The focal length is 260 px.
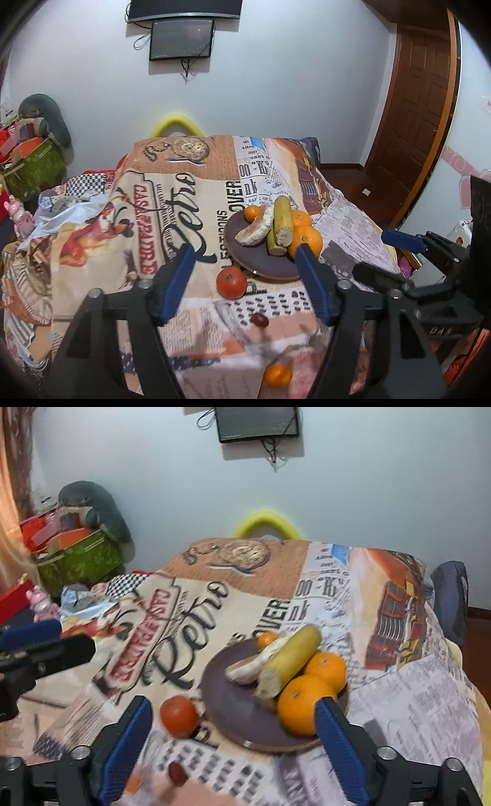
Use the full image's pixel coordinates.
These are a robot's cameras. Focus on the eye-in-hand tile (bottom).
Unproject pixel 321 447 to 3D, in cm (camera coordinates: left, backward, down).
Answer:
(-37.6, -106.1, -79.6)

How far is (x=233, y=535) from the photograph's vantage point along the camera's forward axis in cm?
143.0

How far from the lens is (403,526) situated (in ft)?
3.784

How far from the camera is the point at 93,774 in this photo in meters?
0.059

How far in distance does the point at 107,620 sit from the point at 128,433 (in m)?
1.381

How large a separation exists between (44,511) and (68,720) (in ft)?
6.175

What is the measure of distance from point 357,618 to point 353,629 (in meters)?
0.025

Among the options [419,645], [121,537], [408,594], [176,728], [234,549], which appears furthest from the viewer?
[121,537]

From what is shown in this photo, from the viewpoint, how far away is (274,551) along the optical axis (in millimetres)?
656

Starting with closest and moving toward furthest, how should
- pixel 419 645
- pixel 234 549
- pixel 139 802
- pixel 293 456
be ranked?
pixel 139 802
pixel 419 645
pixel 234 549
pixel 293 456

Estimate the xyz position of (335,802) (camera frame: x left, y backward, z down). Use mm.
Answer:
(-95, -192, 192)

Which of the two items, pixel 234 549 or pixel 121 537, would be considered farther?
pixel 121 537

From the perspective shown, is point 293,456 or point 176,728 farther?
point 293,456

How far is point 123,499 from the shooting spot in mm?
1432

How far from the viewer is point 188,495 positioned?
135.6cm

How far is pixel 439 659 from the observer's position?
33.0cm

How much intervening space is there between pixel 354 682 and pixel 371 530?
1.159 m

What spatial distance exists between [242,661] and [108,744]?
281mm

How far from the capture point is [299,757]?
243mm

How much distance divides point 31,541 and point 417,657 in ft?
6.154

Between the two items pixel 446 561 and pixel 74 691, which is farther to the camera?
pixel 446 561

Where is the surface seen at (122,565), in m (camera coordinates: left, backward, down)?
(0.876, -1.697, -0.312)

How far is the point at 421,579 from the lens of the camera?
552 millimetres
